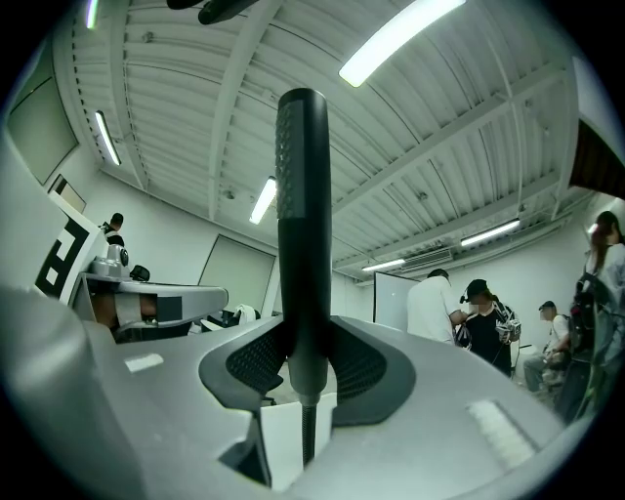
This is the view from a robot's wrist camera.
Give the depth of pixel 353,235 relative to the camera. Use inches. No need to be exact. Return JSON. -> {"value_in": 116}
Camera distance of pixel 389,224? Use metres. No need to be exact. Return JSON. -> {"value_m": 2.43}
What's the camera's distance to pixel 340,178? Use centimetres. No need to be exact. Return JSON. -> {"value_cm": 179}
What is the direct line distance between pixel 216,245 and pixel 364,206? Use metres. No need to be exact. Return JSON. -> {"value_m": 3.14}
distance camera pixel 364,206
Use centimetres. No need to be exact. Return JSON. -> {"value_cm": 218}
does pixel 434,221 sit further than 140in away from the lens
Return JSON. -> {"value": false}
